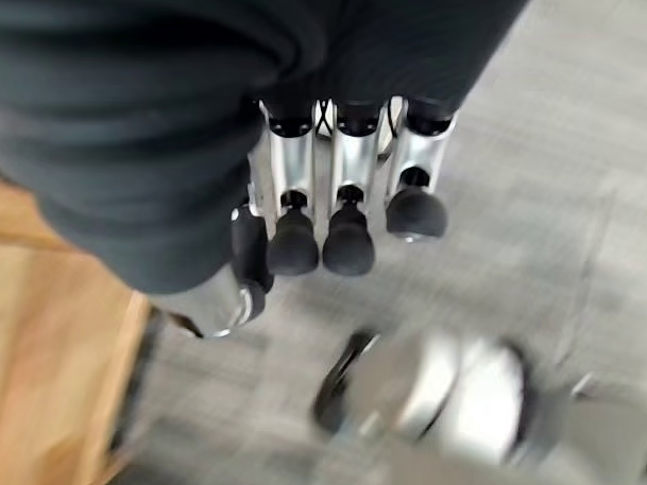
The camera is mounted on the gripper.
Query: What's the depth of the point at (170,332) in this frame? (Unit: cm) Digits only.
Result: 63.2
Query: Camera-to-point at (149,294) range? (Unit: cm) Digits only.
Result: 13.6
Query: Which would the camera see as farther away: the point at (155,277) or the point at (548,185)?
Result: point at (548,185)
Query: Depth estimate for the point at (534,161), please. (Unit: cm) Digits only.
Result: 79.1
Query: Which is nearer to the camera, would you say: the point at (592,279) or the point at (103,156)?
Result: point at (103,156)
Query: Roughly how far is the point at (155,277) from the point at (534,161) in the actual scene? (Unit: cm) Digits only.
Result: 87.6
